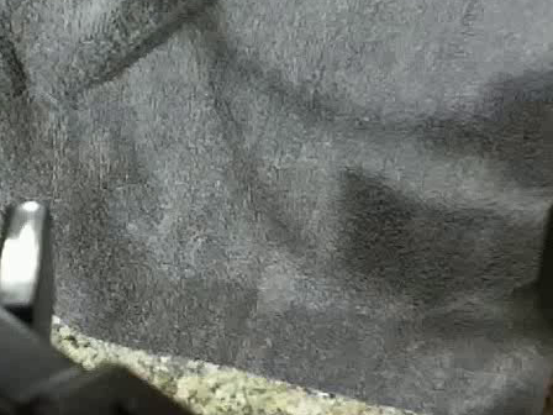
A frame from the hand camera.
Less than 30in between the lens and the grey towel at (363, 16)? yes
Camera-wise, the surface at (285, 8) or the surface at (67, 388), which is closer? surface at (67, 388)
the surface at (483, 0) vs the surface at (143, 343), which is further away surface at (143, 343)
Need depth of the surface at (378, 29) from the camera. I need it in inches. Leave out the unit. 15.0
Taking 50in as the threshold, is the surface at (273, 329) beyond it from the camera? no
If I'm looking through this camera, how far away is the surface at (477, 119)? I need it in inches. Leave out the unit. 16.0
